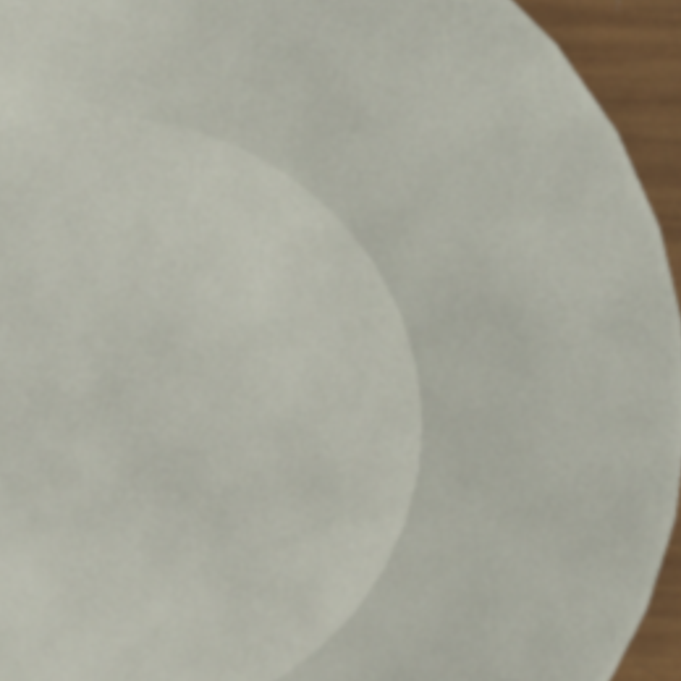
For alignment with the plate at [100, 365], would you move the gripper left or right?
Left.
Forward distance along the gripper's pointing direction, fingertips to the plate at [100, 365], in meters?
0.118 m.
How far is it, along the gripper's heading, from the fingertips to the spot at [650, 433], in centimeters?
10.4 cm.
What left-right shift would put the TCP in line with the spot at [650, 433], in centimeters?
9.0 cm right.
